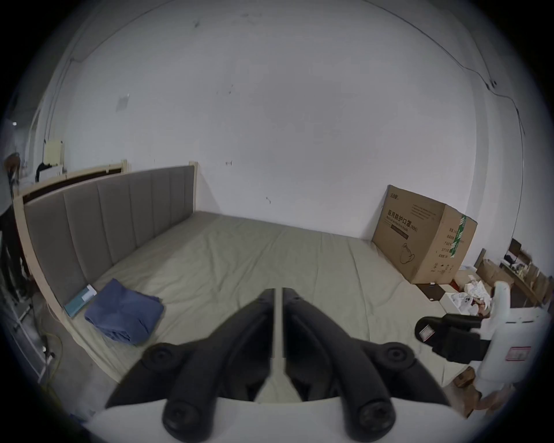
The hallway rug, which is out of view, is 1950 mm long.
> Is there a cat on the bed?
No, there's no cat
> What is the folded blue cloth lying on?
The bed
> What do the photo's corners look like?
Dark, with a rounded fisheye edge
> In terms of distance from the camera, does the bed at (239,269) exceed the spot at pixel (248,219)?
no
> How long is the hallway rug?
The hallway rug is 1950 mm long.
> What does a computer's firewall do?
Filters network traffic
